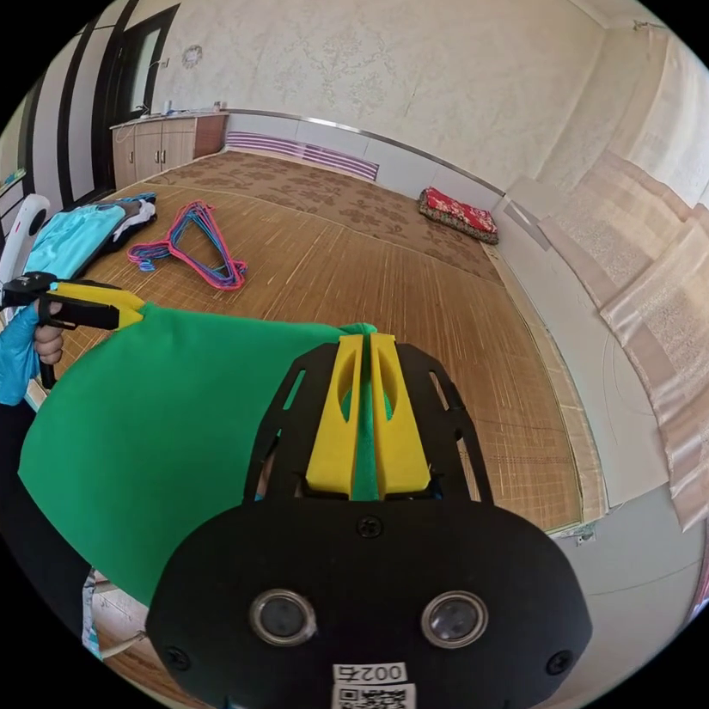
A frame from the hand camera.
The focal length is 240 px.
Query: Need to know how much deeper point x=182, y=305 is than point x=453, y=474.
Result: 37.0 centimetres
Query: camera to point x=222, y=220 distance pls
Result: 66.8 centimetres
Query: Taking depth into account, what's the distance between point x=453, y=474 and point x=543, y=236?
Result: 144.0 centimetres
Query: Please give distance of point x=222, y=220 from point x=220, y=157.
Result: 112.2 centimetres
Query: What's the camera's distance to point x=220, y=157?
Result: 116.4 centimetres
